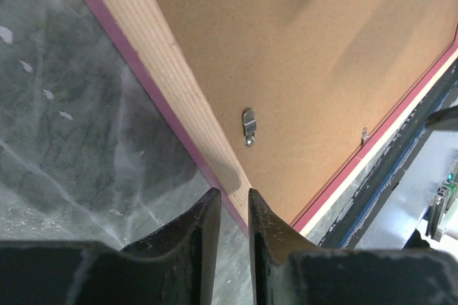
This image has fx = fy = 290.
How far should I advance the hand so its fingertips are level with the small metal clip at [248, 115]? Roughly is fine.
Approximately 4 cm.

